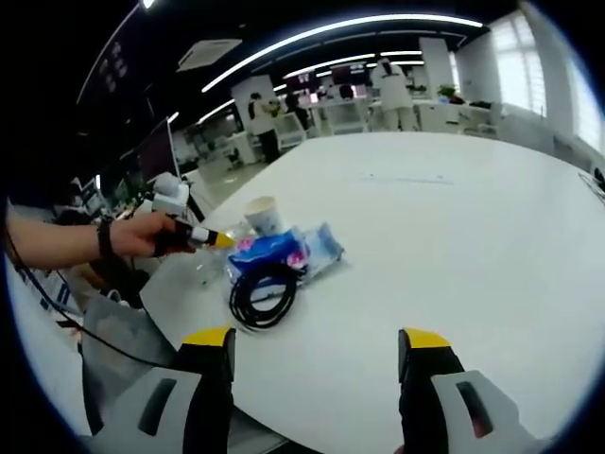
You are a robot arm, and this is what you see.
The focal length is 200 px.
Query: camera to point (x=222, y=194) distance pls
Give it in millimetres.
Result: Approximately 2930 millimetres.
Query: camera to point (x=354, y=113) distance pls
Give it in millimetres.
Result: Approximately 2155 millimetres.
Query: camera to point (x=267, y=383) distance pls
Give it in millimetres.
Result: Approximately 194 millimetres.
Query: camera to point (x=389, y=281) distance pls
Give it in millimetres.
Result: Approximately 270 millimetres.
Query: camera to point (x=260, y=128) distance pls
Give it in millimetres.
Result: Approximately 2833 millimetres.
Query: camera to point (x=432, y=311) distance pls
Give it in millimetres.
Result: Approximately 212 millimetres.
